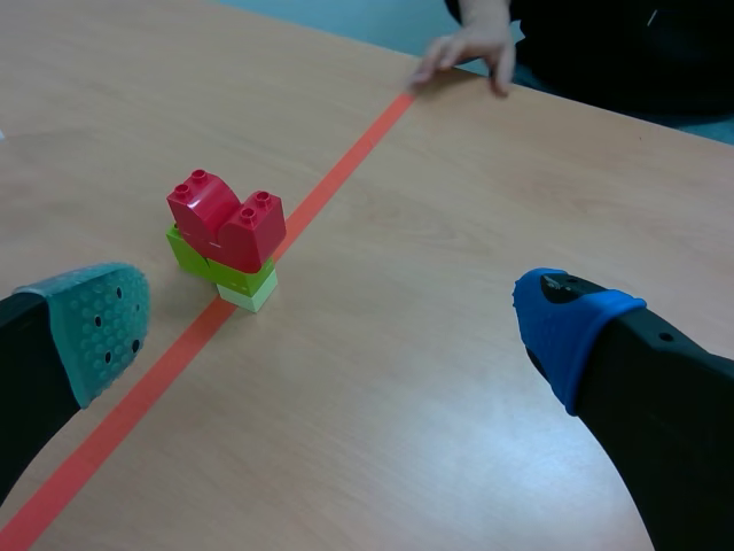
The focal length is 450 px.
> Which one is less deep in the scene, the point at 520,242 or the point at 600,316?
point at 600,316
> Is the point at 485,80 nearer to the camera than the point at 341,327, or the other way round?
point at 341,327
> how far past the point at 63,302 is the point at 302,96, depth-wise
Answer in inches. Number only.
17.3
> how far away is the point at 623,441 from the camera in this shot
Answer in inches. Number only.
3.3
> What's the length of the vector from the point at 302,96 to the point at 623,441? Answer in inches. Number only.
20.3
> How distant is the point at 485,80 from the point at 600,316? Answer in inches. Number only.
21.5
